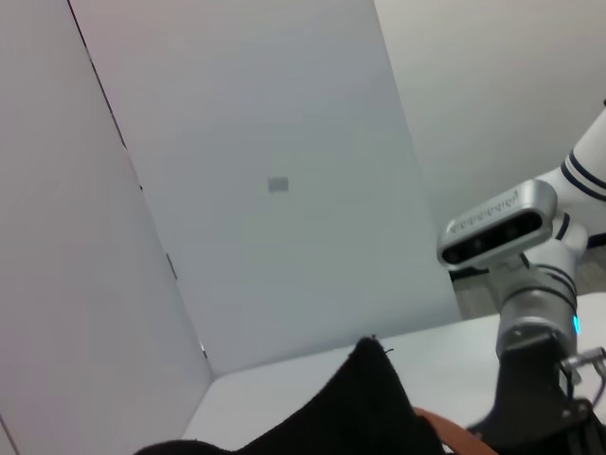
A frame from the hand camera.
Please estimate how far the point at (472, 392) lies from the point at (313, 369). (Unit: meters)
0.252 metres.
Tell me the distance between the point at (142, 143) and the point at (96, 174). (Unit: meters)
0.114 metres.
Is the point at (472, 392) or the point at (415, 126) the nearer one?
The point at (472, 392).
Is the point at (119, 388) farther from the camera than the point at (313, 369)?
No.
